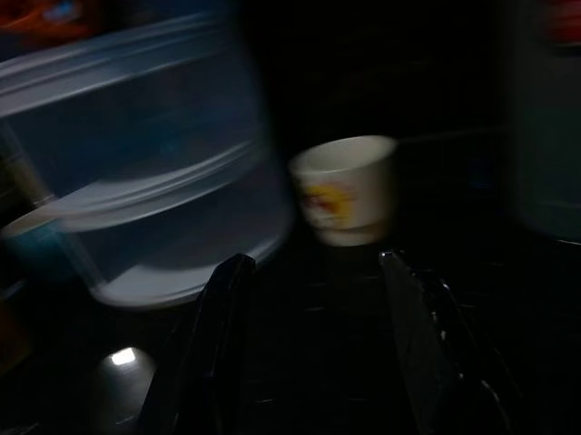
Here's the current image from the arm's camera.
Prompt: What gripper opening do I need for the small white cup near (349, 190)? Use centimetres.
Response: roughly 9.0 centimetres

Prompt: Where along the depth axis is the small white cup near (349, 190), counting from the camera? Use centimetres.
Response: roughly 33.4 centimetres

